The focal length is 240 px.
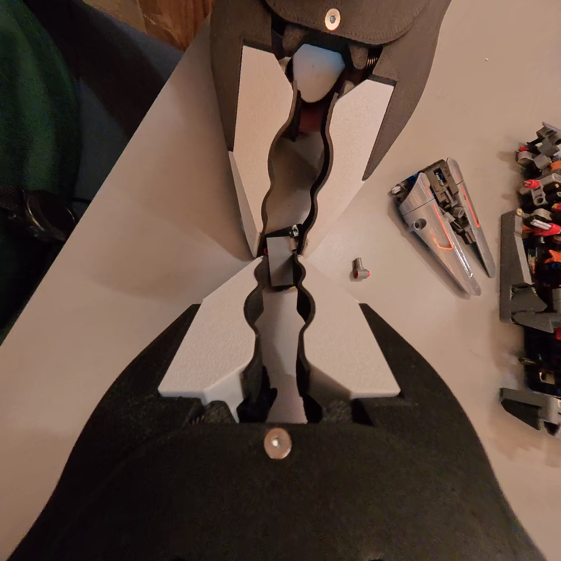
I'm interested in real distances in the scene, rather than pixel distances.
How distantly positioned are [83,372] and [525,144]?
42.7 cm

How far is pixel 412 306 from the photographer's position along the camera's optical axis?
182 millimetres

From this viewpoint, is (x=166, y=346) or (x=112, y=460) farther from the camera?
(x=166, y=346)

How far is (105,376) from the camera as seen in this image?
132 millimetres

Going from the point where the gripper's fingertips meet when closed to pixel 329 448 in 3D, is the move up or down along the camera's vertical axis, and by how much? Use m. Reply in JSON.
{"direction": "down", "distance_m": 0.050}

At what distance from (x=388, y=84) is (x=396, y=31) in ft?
0.055

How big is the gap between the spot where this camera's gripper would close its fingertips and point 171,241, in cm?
7.2

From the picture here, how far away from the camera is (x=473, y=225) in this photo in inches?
7.66

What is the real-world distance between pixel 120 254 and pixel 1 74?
0.319 ft

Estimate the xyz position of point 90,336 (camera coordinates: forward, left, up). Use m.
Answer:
(0.134, 0.108, -0.032)

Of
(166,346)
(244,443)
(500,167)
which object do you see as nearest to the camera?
(244,443)

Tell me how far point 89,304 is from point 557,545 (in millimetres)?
357

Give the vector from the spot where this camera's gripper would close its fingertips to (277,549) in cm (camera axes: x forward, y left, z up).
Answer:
(-11.5, 0.1, -5.7)

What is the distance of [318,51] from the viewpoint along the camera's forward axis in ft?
0.367

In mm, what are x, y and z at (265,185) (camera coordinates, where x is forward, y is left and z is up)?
(128, 8, 52)

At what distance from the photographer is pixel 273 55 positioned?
0.101 m

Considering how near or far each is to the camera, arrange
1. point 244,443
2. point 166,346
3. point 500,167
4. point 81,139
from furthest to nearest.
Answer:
point 500,167
point 81,139
point 166,346
point 244,443

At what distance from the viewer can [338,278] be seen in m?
0.174

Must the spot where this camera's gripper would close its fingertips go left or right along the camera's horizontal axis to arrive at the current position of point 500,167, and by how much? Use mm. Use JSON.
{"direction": "right", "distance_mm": 216}

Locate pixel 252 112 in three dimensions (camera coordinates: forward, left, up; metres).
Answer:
(0.111, 0.013, 0.080)

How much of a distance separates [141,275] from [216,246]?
5.0cm

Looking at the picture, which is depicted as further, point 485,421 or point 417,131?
point 417,131

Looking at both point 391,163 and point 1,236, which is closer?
point 1,236

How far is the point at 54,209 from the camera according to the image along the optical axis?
0.463 ft

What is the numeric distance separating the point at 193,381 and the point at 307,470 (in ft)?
0.119

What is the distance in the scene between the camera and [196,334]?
0.080 metres

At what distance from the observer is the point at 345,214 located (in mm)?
185
